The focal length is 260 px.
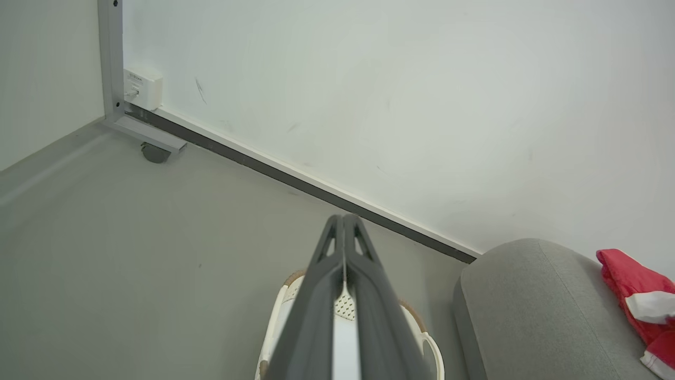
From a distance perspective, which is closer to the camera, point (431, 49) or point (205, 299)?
point (205, 299)

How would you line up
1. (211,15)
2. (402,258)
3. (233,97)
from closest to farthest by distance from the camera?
(211,15) → (233,97) → (402,258)

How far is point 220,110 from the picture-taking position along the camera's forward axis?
71.1 cm

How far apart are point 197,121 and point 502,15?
0.803 meters

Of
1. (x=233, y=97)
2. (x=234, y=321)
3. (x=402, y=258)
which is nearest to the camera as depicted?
(x=234, y=321)

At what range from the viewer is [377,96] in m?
0.650

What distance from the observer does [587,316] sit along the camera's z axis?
43.8cm

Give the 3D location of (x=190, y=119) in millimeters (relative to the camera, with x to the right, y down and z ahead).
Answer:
(-425, -240, 732)

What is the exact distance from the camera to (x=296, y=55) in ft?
2.007

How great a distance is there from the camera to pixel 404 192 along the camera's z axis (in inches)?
32.22

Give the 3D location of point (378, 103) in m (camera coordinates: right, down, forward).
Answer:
(0.107, -0.253, 0.661)

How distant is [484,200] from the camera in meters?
0.807

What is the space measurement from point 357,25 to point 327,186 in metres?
0.436

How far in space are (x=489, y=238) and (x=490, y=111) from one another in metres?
0.467

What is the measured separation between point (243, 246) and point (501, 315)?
604 mm

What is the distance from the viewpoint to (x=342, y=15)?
55.6cm

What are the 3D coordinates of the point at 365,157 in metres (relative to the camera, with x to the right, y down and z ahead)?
(0.081, -0.131, 0.757)

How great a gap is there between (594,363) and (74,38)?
3.477 feet

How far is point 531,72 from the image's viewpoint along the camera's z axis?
22.86 inches

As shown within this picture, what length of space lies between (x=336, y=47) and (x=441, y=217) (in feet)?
1.998

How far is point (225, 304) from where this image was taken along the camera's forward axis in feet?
1.651

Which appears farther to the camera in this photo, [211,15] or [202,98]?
[202,98]
